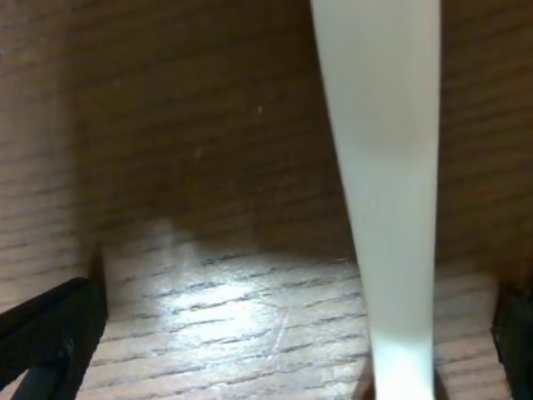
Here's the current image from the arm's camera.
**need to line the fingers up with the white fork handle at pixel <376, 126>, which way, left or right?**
right

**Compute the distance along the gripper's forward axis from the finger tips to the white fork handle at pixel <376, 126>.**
approximately 8 mm

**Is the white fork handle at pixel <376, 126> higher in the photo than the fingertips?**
yes

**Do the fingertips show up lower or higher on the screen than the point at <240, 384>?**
higher

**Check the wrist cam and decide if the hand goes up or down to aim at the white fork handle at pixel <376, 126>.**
up

